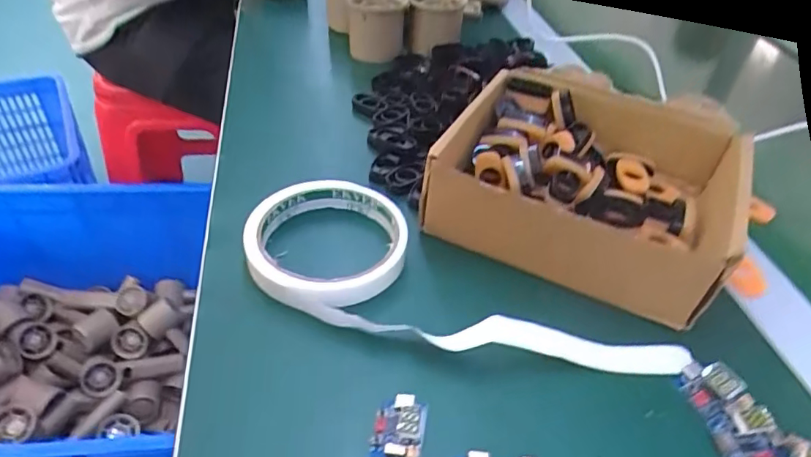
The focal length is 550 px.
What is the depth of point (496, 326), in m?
0.287
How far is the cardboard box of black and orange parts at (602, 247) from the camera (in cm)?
34.6
